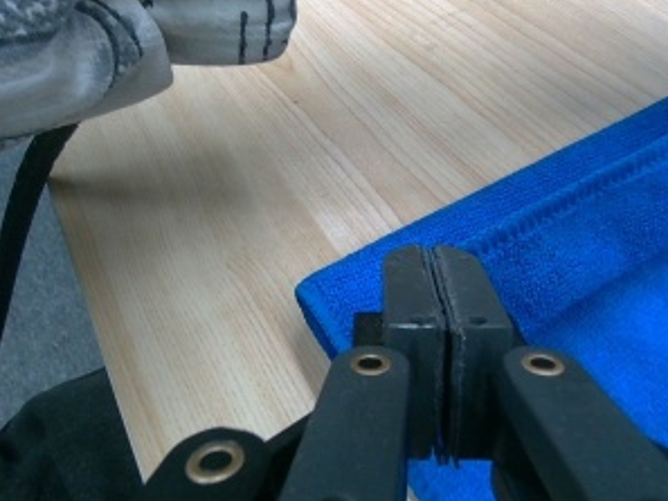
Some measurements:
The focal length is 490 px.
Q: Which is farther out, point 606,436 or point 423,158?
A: point 423,158
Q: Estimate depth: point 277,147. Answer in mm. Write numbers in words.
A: two hundred twenty-nine millimetres
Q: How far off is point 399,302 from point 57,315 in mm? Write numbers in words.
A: one thousand nineteen millimetres
